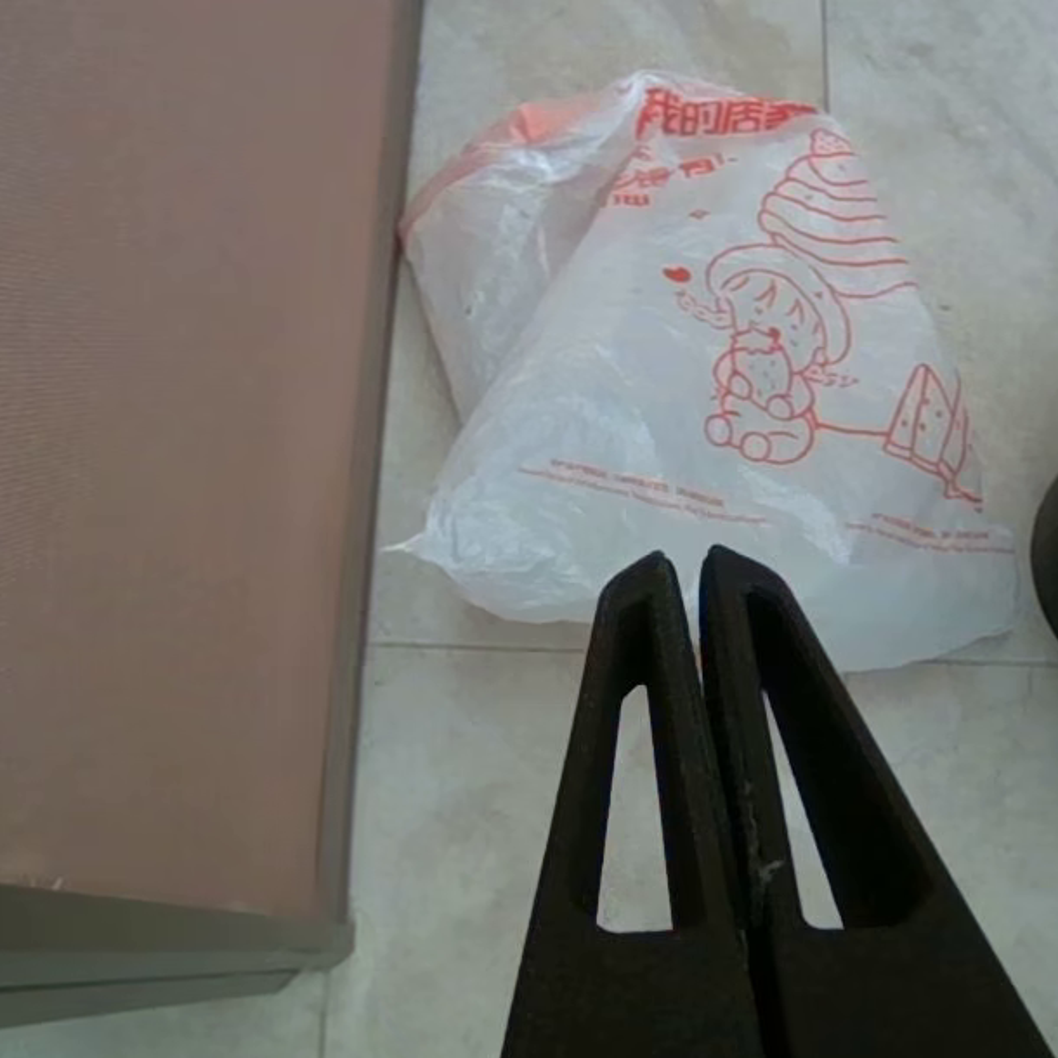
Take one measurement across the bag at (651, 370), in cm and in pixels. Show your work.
Physical size ~ 31.0 cm
Edges: (445, 369), (954, 372)
Apparent size = sqrt((954 - 445)**2 + (372 - 369)**2) = 509 px
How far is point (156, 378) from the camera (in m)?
0.371
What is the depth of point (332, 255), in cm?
59.4
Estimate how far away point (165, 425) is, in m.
0.379
